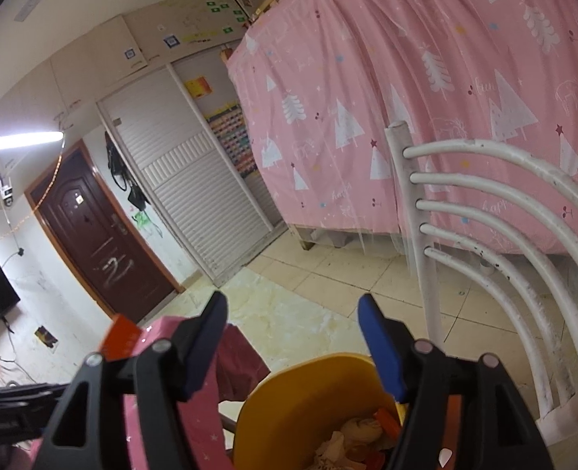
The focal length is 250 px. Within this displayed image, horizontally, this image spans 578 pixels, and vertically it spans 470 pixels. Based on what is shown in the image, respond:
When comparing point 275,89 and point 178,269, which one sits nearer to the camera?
point 275,89

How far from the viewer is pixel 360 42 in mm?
747

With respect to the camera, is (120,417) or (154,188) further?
(154,188)

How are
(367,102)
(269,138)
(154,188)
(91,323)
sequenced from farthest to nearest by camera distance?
(91,323), (154,188), (269,138), (367,102)

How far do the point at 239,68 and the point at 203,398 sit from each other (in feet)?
5.719

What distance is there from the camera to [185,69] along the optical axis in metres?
1.801

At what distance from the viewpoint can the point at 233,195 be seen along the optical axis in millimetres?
2168

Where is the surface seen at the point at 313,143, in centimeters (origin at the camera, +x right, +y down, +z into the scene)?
(12.7, -48.8, 125.4)

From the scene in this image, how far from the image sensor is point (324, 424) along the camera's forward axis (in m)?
0.339

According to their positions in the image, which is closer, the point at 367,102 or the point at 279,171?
the point at 367,102

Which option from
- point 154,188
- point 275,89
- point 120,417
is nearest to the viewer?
point 120,417

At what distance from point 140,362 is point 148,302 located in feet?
9.429

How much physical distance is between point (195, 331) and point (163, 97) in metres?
2.315

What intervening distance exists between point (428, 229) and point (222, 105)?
2305 millimetres

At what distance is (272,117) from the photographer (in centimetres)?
137.3

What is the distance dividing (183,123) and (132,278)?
5.528 feet

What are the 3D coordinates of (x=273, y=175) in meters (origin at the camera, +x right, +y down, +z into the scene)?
(-0.102, -0.399, 1.623)

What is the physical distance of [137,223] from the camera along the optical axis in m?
2.244

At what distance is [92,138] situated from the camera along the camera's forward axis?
1.830 meters

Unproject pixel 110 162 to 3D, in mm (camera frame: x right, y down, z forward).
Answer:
(-1494, -612, 1616)

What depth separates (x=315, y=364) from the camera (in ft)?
0.958

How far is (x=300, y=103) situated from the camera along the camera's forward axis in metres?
1.184

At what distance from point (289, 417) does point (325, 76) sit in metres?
1.239
